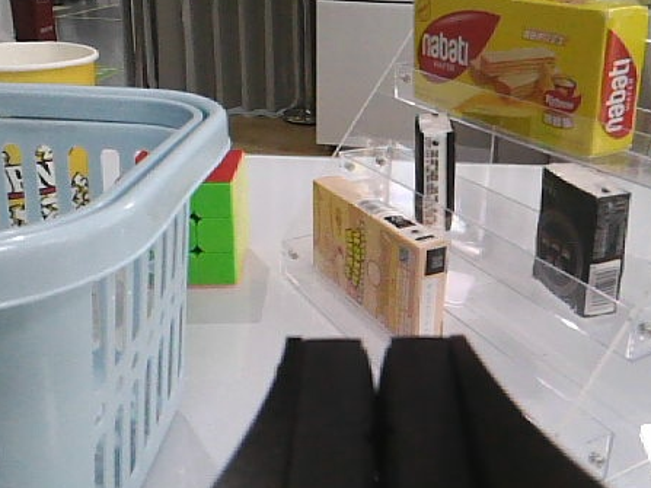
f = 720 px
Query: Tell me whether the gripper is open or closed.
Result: Closed, or very nearly closed
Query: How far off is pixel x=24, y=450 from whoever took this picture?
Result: about 0.269 meters
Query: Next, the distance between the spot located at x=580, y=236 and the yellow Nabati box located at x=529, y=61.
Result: about 0.138 meters
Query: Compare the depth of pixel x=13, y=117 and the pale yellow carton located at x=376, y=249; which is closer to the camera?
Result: pixel x=13, y=117
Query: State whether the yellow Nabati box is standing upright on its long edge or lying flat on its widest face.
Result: It is standing upright on its long edge.
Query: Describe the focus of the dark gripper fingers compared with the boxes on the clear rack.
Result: The gripper fingers look blurry, while the boxes on the rack are sharper.
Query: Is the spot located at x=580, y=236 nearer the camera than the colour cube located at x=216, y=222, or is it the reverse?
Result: the spot located at x=580, y=236
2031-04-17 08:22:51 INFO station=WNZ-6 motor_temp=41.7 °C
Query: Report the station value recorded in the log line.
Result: The station value is WNZ-6.
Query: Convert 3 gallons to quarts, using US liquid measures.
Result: Three US gallons equal 12 quarts.
